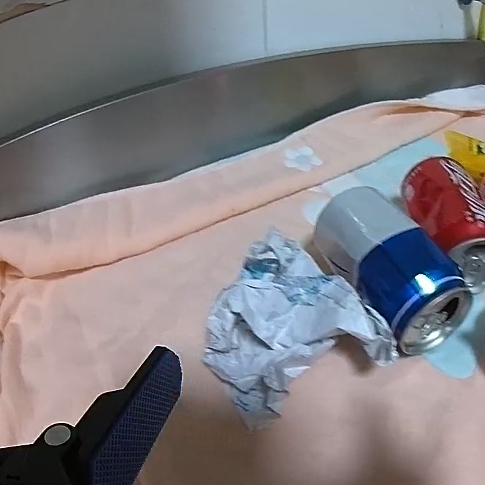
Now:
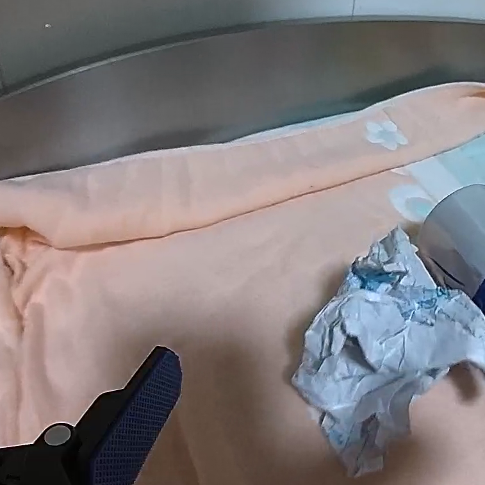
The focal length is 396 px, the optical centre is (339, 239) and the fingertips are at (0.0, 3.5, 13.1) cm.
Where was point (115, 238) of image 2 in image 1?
[73, 266]
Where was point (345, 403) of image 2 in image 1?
[247, 376]
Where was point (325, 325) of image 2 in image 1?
[220, 310]
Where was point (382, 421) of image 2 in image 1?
[273, 386]
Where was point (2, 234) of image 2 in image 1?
out of view
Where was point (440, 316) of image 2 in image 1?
[321, 297]
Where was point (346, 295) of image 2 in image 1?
[235, 283]
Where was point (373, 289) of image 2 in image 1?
[258, 278]
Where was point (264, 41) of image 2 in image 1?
[187, 90]
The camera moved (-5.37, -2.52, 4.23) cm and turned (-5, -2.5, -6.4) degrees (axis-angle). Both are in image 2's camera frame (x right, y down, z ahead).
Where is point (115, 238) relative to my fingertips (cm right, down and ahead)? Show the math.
In image 1: (73, 266)
Lens distortion: noticeable, but triangulation still works here
Corrected for the turn = (73, 266) rotated by (5, 2.5, 6.4) degrees = (98, 203)
Parallax in y = 203 − 238 = -35 px
Pixels from centre = 203 − 239 = -36 px
Depth = (focal length × move down − pixels from centre × move ahead) / parallax = (396 × (-2.52) − (-36) × 4.23) / (-35) = (-997.92 − (-152.28)) / (-35) = -845.64 / (-35) = 24.2 cm
Right of the camera ≈ -15.5 cm
Down from the camera ≈ -0.1 cm
Offset = (right, down, depth) − fingertips = (-15.5, -0.1, 24.2) − (0.0, 3.5, 13.1) = (-15.5, -3.6, 11.1) cm
Between the fingers? no
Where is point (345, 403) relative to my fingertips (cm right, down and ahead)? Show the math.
In image 1: (247, 376)
Lens distortion: too large to triangulate
Depth ≈ 17.6 cm
Right of the camera ≈ 0.2 cm
Down from the camera ≈ 7.7 cm
Offset = (right, down, depth) − fingertips = (0.2, 7.7, 17.6) − (0.0, 3.5, 13.1) = (0.2, 4.2, 4.5) cm
Between the fingers? no
